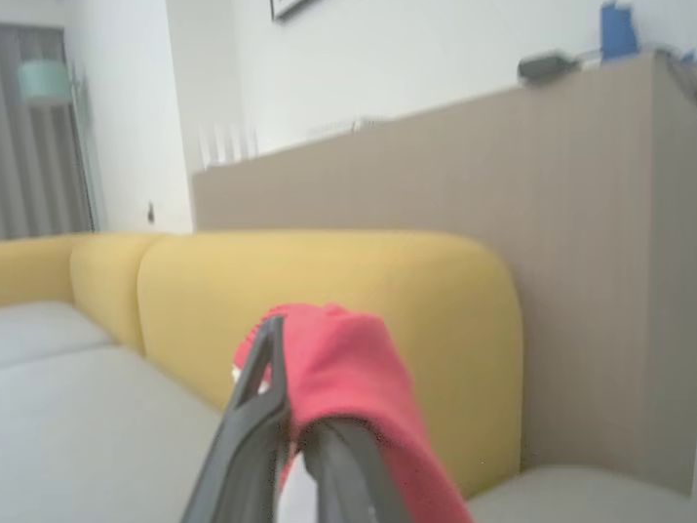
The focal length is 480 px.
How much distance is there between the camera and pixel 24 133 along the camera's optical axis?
296.6 cm

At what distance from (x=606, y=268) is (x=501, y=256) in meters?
0.162

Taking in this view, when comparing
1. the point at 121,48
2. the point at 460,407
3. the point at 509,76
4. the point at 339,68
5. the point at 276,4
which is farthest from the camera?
the point at 121,48

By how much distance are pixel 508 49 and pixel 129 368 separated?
1.172 metres

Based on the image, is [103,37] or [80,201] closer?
[103,37]

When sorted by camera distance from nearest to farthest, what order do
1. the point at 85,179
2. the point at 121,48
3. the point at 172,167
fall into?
the point at 172,167
the point at 121,48
the point at 85,179

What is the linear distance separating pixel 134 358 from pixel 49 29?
2.919m

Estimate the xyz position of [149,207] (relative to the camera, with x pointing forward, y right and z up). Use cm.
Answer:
(215.5, -93.1, 25.5)

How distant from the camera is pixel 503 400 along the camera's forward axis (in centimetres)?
75.3

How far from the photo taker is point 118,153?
8.023 feet

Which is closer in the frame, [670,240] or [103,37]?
[670,240]

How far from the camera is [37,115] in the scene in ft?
9.883

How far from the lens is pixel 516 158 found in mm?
797

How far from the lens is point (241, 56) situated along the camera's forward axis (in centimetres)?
190.7

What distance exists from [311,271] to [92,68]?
259.4 centimetres

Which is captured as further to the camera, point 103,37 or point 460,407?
point 103,37

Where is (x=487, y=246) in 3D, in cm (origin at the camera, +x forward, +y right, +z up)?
(84.7, 23.3, 2.4)

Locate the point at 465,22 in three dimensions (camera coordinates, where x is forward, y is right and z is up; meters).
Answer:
(1.142, 0.260, 0.539)

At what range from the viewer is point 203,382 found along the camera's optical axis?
1.072 m

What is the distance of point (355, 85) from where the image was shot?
4.733 feet

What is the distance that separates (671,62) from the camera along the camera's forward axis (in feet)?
2.165

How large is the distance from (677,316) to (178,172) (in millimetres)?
1641

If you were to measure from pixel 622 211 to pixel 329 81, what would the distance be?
3.473 ft
